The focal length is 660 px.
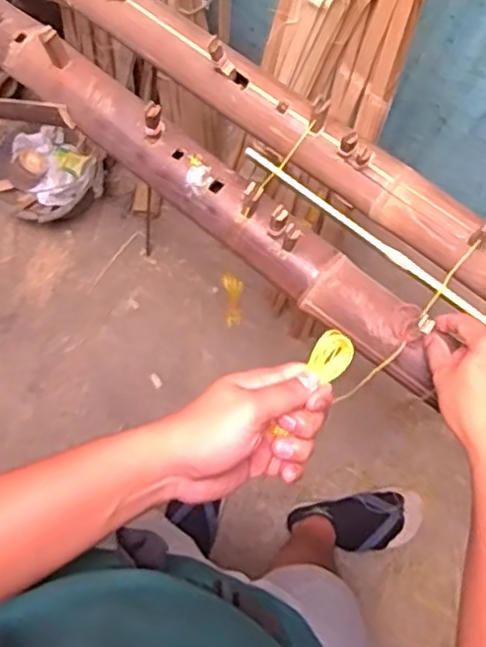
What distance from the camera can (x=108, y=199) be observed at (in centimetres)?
157.2

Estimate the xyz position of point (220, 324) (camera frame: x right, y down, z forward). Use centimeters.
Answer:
(-5.0, -1.0, 151.6)

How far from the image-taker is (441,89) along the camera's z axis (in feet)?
3.514

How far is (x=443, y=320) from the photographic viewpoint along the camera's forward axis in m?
0.627

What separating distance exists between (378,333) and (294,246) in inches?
4.54

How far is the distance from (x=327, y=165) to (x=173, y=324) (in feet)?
2.981

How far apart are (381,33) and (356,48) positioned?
0.054 meters

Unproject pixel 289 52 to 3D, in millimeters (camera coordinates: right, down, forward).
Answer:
(63, -366, 829)

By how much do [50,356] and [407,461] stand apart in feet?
2.628

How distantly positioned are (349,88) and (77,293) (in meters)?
0.897

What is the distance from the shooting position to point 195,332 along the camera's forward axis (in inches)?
59.52

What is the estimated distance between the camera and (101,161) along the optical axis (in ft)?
4.710

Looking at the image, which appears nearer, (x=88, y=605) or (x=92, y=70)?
(x=88, y=605)

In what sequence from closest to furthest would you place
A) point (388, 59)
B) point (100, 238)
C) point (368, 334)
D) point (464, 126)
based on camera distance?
1. point (368, 334)
2. point (388, 59)
3. point (464, 126)
4. point (100, 238)

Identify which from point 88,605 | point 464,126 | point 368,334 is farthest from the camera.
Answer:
point 464,126

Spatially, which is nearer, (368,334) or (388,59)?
(368,334)

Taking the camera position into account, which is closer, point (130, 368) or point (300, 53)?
point (300, 53)

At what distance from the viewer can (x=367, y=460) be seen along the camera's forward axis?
1475 mm

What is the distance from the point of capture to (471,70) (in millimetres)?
972

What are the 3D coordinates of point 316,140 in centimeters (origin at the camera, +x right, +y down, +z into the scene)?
(7.8, -19.4, 66.3)

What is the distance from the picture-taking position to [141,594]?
44.6cm

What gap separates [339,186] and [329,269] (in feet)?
0.303

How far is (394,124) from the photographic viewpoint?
1289 mm
